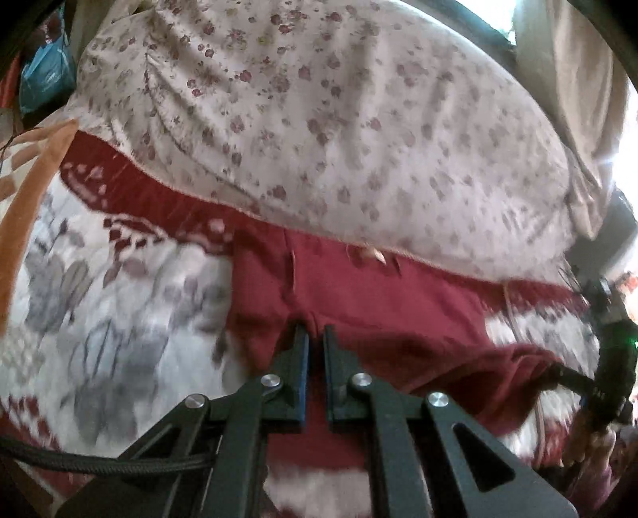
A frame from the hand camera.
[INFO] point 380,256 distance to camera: 41.4 centimetres
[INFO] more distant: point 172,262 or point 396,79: Point 396,79
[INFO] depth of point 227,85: 33.6 centimetres
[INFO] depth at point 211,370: 20.1 centimetres
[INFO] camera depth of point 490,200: 46.7 centimetres
